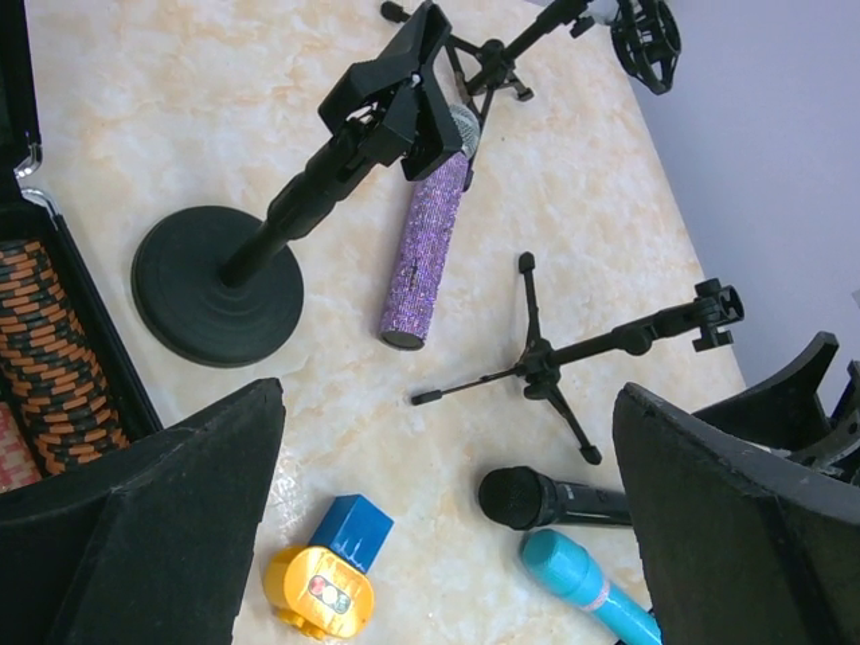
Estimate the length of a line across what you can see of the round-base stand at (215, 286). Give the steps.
True size ≈ 10.7 cm
Endpoints: (153, 227), (279, 347)
Apparent size = √((279 − 153)² + (347 − 227)²) = 174 px
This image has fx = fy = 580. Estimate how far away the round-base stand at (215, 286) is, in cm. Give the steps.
Distance = focal length × true size / apparent size = 580 × 10.7 / 174 = 35.7 cm
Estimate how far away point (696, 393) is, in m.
0.725
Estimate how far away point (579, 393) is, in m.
0.584
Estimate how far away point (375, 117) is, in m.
0.219
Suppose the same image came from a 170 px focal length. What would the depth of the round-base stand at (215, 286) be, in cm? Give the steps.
Distance = focal length × true size / apparent size = 170 × 10.7 / 174 = 10.5 cm
